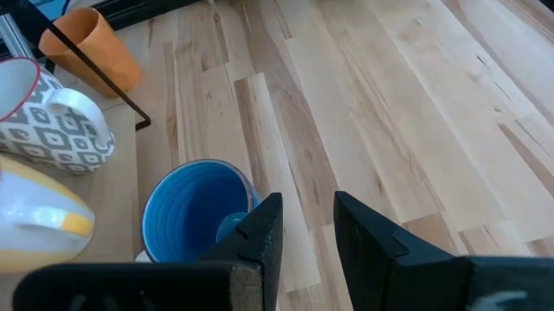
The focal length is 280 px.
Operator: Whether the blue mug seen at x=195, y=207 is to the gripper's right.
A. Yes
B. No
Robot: B
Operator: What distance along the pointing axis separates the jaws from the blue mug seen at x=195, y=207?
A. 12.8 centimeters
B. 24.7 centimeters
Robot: A
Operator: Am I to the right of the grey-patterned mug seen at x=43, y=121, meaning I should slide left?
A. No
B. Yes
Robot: B
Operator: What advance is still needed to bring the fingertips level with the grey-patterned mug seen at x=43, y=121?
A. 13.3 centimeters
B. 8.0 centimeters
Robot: A
